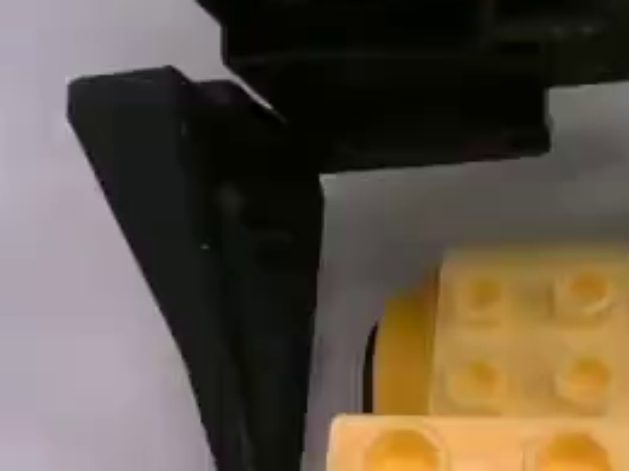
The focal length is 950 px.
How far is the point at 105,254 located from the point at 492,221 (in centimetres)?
9.3

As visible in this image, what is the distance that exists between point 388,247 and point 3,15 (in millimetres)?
169

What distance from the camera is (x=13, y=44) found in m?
0.307

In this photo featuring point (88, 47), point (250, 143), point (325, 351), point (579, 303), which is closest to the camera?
point (579, 303)

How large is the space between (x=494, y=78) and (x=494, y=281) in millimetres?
37

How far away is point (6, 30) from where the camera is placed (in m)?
0.313

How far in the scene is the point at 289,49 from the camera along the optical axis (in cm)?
14.9

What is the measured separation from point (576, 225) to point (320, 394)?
6.8cm

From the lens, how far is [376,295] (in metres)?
0.208

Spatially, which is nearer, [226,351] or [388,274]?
[226,351]

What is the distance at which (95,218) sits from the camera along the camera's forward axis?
0.247m

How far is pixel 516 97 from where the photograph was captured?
169 mm

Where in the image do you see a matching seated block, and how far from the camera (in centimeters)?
(528, 336), 14.3 centimeters

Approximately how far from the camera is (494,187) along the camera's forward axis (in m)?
0.221

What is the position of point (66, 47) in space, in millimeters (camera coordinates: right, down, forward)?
(-72, -56, 300)

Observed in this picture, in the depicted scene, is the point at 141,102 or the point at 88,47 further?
the point at 88,47

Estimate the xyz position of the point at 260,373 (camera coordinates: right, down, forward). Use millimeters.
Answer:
(-9, 23, 160)

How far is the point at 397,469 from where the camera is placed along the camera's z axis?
3.67 inches
